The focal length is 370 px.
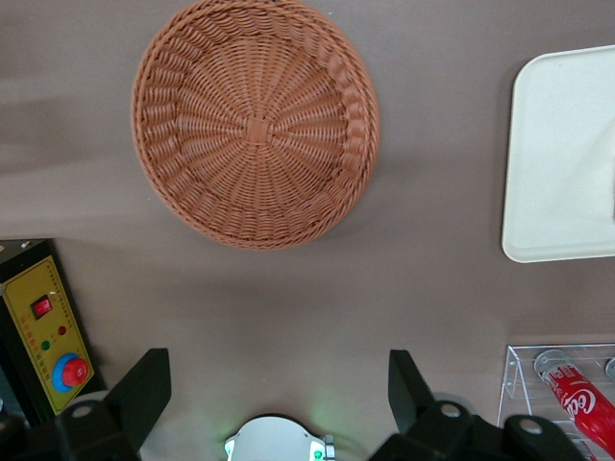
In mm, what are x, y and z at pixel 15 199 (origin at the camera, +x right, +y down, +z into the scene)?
(-438, -54, 551)

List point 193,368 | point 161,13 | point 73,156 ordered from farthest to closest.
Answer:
point 193,368 → point 73,156 → point 161,13

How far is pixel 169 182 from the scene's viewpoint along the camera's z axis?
18.87 inches

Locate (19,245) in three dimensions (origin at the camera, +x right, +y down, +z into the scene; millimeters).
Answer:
(-426, 14, 544)

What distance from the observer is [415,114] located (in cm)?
46.5

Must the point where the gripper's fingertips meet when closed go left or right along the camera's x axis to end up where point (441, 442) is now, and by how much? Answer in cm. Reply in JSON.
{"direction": "right", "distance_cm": 4.4}

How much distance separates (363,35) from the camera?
43.6cm

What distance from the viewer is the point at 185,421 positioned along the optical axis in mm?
700

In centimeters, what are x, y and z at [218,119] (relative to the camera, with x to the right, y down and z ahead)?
(-11.7, -14.8, 47.5)

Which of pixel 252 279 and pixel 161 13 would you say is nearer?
pixel 161 13

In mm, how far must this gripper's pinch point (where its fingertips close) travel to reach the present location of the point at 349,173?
327

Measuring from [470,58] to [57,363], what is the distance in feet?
2.334

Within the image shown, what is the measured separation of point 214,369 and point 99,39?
20.51 inches

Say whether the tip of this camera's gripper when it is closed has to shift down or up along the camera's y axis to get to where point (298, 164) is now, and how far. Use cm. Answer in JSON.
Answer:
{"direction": "up", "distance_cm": 14.5}

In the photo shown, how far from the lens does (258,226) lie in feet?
1.653

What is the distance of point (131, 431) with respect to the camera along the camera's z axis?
11.6cm

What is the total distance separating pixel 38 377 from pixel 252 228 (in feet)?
1.240

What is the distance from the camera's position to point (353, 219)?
52.4 centimetres

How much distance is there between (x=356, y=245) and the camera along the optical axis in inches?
21.21

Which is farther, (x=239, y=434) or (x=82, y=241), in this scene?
(x=239, y=434)

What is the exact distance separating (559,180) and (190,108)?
0.484 m

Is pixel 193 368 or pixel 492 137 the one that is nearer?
pixel 492 137

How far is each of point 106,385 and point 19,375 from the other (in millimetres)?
193

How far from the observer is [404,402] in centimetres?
12.3

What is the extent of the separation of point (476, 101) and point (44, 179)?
1.964 ft

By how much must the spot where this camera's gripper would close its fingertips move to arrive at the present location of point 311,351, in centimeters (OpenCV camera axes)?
(1.5, 14.1, 45.4)

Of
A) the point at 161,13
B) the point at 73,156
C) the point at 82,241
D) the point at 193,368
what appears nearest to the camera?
the point at 161,13
